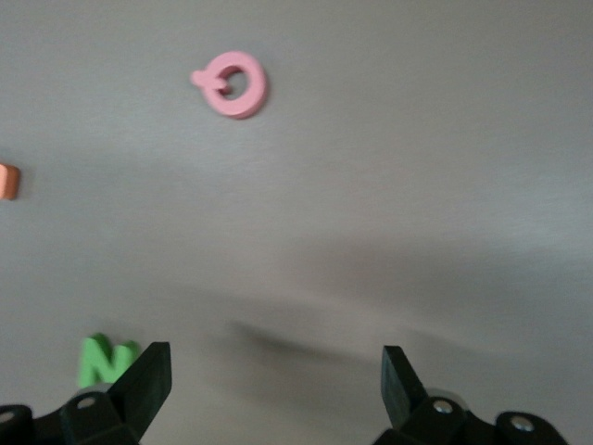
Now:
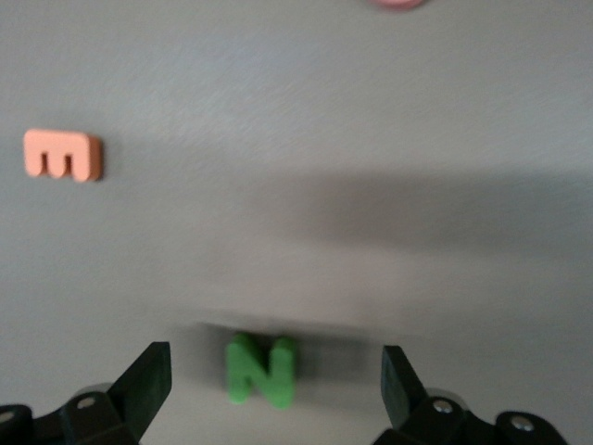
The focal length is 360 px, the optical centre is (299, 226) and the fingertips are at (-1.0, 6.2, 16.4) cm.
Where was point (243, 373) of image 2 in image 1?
[92, 364]
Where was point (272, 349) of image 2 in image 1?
[117, 346]
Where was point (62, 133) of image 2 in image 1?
out of view
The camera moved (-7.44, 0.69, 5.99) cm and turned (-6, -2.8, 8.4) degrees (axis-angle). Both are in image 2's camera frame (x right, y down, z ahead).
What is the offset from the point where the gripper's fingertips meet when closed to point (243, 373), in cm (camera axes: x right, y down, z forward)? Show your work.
Match in image 1: (92, 364)
Lens distortion: small
Without the rotation = (92, 364) rotated by (6, 2.8, -8.4) degrees = (140, 345)
Parallax in x = 140 - 243 = -103 px
Pixels from centre = 140 - 299 = -159 px
Depth = (focal length * move right - pixels from centre * move ahead) / parallax = (360 * (-7.44) - (-159) * 5.99) / (-103) = (-2678.4 - (-952.41)) / (-103) = -1725.99 / (-103) = 16.8 cm
Right of the camera = (x - centre x) * depth / focal length = (243 - 299) * 16.8 / 360 = -2.6 cm
Down from the camera = (y - centre y) * depth / focal length = (373 - 226) * 16.8 / 360 = 6.9 cm
Offset = (right, down, depth) - fingertips = (-2.6, 6.9, 16.8) - (-1.0, 6.2, 16.4) = (-1.6, 0.7, 0.4) cm
Between the fingers? yes
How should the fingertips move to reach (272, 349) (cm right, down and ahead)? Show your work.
Match in image 1: (117, 346)
Lens distortion: small
Without the rotation = (117, 346) rotated by (6, 2.8, -8.4) degrees = (159, 326)
Parallax in x = 159 - 272 = -113 px
Pixels from centre = 159 - 299 = -140 px
Depth = (focal length * move right - pixels from centre * move ahead) / parallax = (360 * (-7.44) - (-140) * 5.99) / (-113) = (-2678.4 - (-838.6)) / (-113) = -1839.8 / (-113) = 16.3 cm
Right of the camera = (x - centre x) * depth / focal length = (272 - 299) * 16.3 / 360 = -1.2 cm
Down from the camera = (y - centre y) * depth / focal length = (349 - 226) * 16.3 / 360 = 5.6 cm
Offset = (right, down, depth) - fingertips = (-1.2, 5.6, 16.3) - (-1.0, 6.2, 16.4) = (-0.2, -0.6, -0.1) cm
Between the fingers? yes
